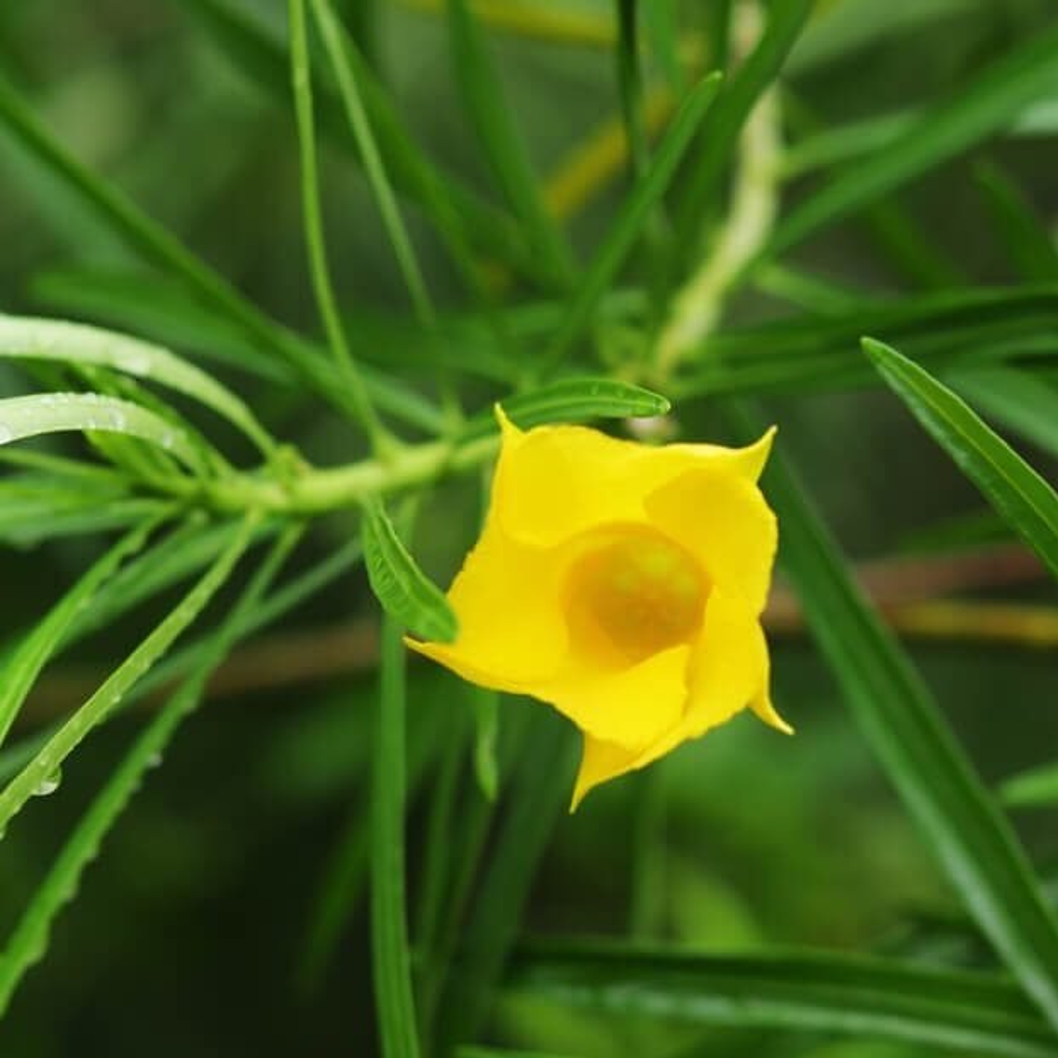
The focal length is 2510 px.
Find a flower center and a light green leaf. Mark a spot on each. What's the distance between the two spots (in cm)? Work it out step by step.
Flower center: pixel (633, 596), depth ≈ 33.1 cm
Light green leaf: pixel (633, 218), depth ≈ 36.7 cm
Difference across the image ≈ 5.5 cm
Depth difference = 36.7 − 33.1 = 3.6 cm
Distance = √(difference across the image² + depth difference²) = √(5.5² + 3.6²) = 6.6 cm
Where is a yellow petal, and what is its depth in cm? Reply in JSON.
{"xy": [594, 477], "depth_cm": 30.8}
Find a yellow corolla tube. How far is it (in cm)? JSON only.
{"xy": [620, 589], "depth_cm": 33.1}
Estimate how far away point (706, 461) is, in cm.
30.1
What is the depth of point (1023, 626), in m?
0.51
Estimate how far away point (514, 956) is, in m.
0.42
